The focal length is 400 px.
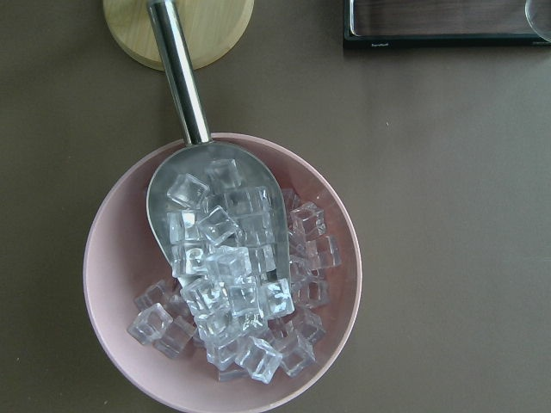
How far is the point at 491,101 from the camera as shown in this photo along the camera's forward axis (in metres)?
0.366

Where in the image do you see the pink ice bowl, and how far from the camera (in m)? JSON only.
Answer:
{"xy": [97, 285], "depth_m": 0.295}

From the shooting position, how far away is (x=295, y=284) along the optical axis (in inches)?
12.39

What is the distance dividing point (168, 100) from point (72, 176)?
121 millimetres

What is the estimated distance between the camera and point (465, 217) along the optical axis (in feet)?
1.187

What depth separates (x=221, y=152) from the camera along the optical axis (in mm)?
272

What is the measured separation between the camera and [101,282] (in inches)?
11.73

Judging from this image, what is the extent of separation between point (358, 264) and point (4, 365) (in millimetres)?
361

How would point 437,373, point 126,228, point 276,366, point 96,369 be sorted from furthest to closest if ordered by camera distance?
point 96,369
point 437,373
point 126,228
point 276,366

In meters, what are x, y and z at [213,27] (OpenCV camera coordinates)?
(-0.060, -0.169, 0.378)

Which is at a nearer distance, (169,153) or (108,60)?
(169,153)

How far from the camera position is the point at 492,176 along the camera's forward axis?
0.362 meters

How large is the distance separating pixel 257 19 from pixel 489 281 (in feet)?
1.074

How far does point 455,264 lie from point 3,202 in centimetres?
43.9

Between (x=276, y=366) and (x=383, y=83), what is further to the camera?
(x=383, y=83)

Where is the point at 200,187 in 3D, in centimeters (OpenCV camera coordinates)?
(-5.5, -1.3, 28.5)

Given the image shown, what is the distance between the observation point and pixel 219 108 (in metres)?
0.385

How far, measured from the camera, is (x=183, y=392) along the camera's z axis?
11.47 inches
